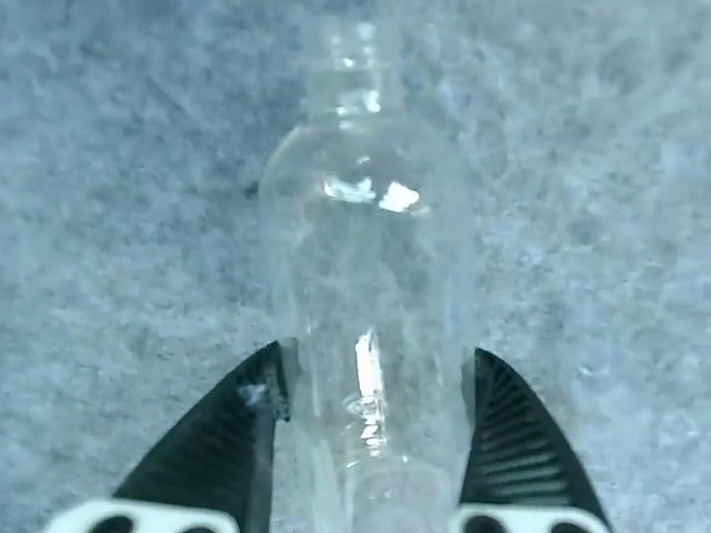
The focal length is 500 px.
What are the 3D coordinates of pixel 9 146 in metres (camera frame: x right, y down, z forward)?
(-0.083, -0.028, 0.115)

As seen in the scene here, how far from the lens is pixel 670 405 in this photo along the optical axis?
0.14 m

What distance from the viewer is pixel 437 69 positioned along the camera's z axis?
0.10 metres

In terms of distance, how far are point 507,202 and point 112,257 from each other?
0.10 metres

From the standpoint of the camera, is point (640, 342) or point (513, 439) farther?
point (640, 342)

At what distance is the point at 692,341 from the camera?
13.0 centimetres

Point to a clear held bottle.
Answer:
(366, 257)

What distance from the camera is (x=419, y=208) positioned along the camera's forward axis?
11.1 centimetres

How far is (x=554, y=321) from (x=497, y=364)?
25mm

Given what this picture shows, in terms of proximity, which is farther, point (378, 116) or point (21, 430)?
point (21, 430)

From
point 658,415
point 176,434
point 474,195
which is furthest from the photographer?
point 658,415

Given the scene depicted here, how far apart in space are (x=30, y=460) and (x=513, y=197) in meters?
0.16

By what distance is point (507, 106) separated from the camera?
0.11 metres

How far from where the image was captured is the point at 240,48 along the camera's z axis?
105mm

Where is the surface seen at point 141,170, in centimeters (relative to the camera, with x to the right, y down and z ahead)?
(-5.3, -2.2, 11.7)

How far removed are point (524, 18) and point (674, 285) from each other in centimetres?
7.4

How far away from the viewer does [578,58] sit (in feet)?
0.34

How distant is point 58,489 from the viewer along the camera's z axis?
161mm
